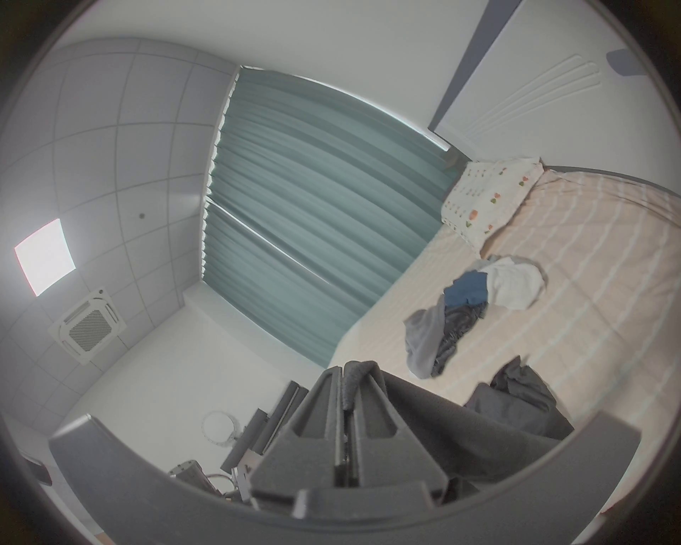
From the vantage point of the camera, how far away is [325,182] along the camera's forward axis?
1587 millimetres

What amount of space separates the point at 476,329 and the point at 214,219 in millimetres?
2929

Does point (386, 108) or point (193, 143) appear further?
point (193, 143)

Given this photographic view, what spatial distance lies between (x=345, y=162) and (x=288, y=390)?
10.044ft

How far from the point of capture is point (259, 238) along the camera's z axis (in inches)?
83.01

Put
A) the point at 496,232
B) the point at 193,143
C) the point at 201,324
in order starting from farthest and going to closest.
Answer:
the point at 201,324 → the point at 193,143 → the point at 496,232

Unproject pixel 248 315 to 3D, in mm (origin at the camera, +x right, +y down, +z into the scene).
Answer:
(-1602, 745, 2968)

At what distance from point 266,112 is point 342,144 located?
0.897m

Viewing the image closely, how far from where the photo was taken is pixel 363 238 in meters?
1.738

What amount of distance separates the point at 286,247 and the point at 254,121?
1.430 m

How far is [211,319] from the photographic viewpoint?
2.622m

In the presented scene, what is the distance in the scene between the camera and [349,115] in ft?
4.102

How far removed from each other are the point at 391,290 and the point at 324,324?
1291mm

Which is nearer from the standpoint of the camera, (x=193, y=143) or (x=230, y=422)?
(x=193, y=143)

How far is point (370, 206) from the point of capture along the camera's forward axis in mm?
1579

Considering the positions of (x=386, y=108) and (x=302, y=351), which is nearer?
(x=386, y=108)

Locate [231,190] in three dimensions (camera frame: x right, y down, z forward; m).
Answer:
(-1.311, -0.993, 1.913)

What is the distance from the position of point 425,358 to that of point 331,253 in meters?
1.534

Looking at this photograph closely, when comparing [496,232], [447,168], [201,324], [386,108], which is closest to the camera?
[496,232]

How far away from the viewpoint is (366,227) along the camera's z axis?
167.7cm

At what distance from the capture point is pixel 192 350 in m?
2.368

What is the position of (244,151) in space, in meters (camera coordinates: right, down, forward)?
(-1.032, -1.317, 1.637)

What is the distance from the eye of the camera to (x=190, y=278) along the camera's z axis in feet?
8.684
